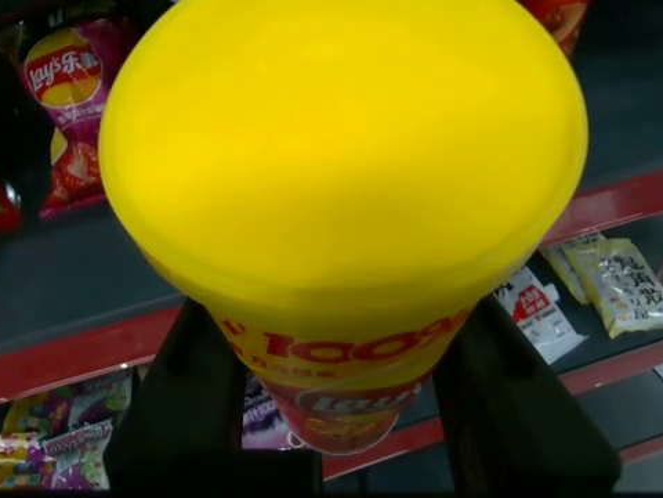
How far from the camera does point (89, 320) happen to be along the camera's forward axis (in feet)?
1.149

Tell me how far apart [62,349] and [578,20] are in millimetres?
581

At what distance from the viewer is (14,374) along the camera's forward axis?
13.36 inches

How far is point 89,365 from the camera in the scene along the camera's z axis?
0.348 meters

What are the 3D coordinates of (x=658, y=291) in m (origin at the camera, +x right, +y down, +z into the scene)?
(0.565, 0.074, 0.821)

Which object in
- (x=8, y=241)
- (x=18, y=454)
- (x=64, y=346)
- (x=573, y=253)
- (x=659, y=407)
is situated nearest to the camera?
(x=64, y=346)

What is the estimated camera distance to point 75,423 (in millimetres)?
709

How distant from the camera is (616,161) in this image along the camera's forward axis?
43.0 cm

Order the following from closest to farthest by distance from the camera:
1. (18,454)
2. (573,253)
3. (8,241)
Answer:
(8,241) → (18,454) → (573,253)

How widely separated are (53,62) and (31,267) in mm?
197

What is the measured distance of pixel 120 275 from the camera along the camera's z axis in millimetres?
384

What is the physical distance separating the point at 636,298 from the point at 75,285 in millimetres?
863

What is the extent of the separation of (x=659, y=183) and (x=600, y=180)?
0.054 meters

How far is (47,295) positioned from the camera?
14.76 inches

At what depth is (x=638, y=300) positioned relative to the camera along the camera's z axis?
80.5 cm

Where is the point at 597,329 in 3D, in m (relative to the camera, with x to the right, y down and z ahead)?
(0.449, 0.138, 0.792)

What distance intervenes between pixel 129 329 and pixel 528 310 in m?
0.656

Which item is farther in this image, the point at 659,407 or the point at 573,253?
the point at 659,407

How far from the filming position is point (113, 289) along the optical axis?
0.372 m

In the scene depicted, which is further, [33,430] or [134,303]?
[33,430]

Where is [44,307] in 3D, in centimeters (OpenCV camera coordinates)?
(-24.4, 5.0, 36.6)

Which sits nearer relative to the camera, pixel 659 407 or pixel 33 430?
pixel 33 430

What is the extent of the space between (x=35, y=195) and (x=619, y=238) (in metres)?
0.981
